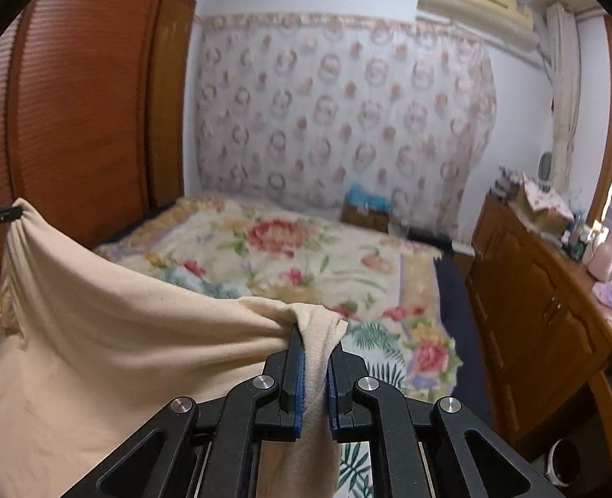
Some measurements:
As seen in the photo, which lies farther from the camera: point (352, 317) or point (518, 328)? Answer: point (518, 328)
Need depth of point (408, 281) from the camera. (in inches) Answer: 37.8 in
What's the distance from my viewpoint to point (536, 196)? (in inches) Answer: 40.0 in
Depth reading at point (241, 91)? (in inches) Answer: 67.2 in
